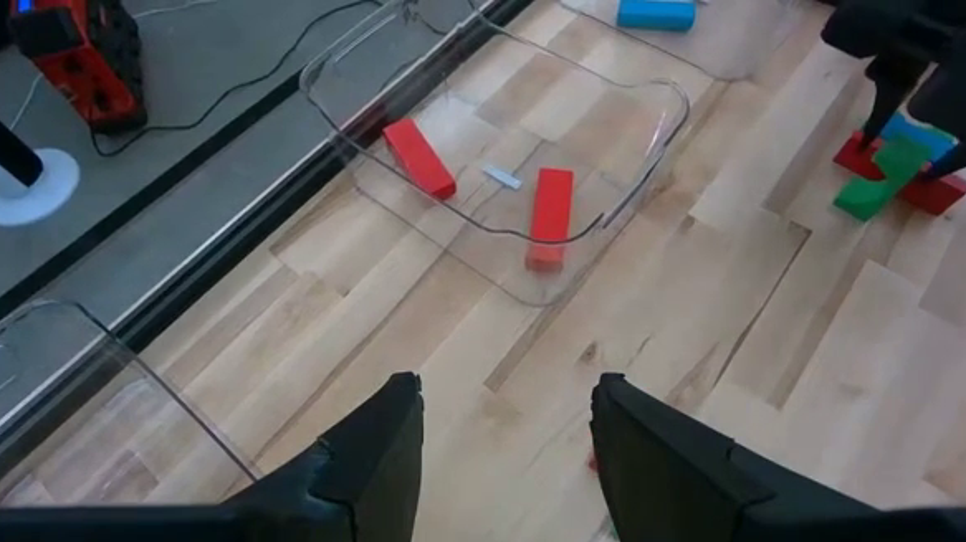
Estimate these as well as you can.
Operator: If a cloth is pulled across the picture starting from the left edge, which gets covered first: the red block near (419, 162) or the green block near (902, 156)?
Robot: the red block
Operator: Which sideways nudge to the green block near (902, 156) is the risky one with the red block near (419, 162) nearby, right or left from the camera's view?
Robot: left
